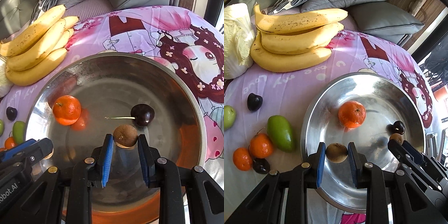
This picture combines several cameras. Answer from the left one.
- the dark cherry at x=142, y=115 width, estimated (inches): 1
